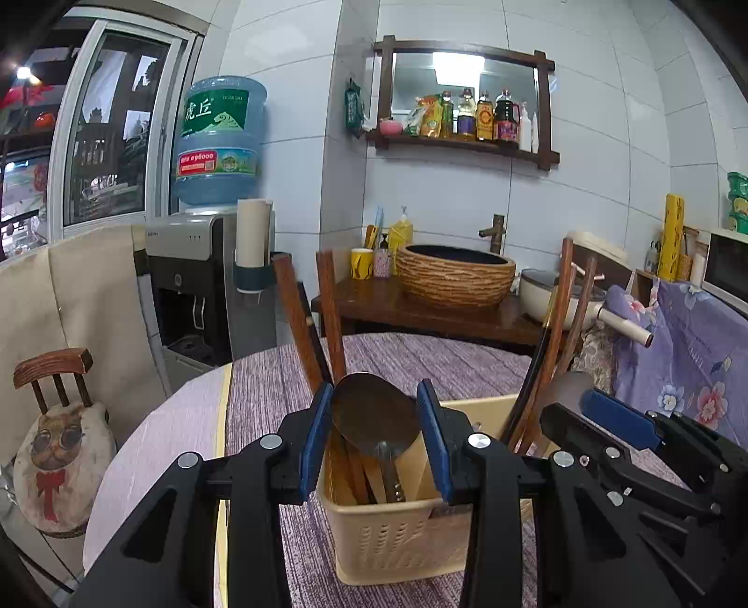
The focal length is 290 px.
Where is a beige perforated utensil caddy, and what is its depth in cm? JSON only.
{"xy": [398, 537], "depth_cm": 11.4}
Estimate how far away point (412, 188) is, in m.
1.064
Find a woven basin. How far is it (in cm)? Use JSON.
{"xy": [455, 275], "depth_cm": 71.7}
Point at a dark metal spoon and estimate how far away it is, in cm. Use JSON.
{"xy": [374, 416], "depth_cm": 12.4}
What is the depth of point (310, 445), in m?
0.080
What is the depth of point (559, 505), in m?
0.047
